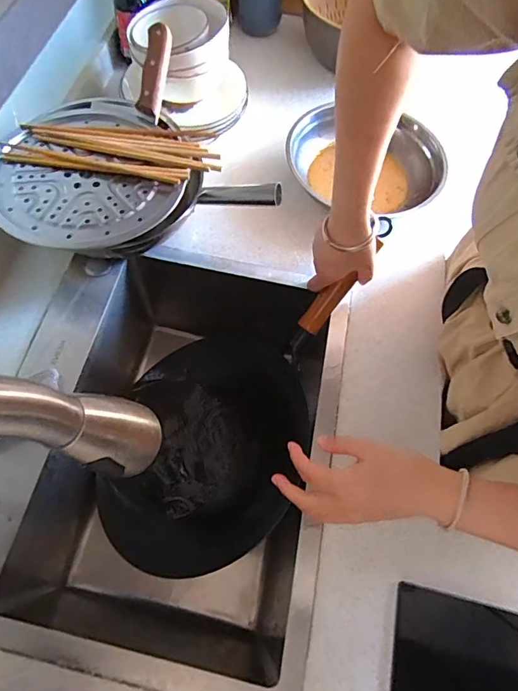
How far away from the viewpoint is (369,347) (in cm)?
58.6

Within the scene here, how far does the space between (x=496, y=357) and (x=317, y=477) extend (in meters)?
0.214

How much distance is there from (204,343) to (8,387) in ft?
1.676

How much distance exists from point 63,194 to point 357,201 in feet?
1.132

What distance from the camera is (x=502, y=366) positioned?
1.436ft

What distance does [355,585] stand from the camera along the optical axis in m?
0.474

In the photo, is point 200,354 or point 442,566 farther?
point 200,354

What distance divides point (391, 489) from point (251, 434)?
340 mm

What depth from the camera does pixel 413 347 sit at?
59.1 cm

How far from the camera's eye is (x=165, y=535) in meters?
0.610

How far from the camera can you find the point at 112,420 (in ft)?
0.855

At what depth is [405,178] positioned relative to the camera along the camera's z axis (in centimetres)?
70.8

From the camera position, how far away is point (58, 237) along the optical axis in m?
0.479

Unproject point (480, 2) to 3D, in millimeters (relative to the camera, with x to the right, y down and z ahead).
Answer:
(126, -196, 250)

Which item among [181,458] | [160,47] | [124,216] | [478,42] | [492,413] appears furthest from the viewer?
[181,458]

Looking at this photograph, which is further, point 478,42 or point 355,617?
point 355,617

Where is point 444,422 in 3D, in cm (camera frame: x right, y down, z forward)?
(22.6, 9.4, 55.3)

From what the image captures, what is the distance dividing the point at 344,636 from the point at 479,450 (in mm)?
242

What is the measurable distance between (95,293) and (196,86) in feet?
1.178

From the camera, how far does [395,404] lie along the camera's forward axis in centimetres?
56.2

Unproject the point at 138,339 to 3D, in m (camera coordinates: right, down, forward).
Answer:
(-0.235, -0.012, 0.821)

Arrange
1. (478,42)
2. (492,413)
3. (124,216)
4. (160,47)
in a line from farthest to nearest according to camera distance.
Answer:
(160,47), (124,216), (492,413), (478,42)

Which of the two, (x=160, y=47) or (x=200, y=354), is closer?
(x=160, y=47)
